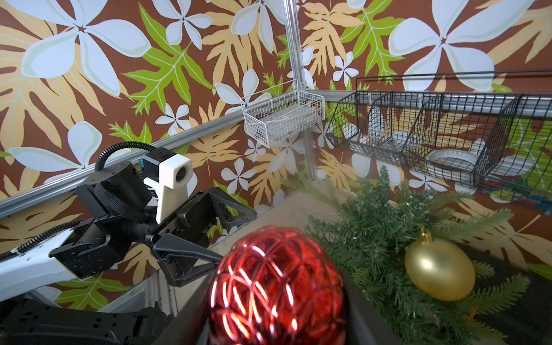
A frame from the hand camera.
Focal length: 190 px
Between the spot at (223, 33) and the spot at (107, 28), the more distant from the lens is the spot at (223, 33).
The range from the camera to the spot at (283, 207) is 85.9 centimeters.
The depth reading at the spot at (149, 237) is 23.1 centimeters.
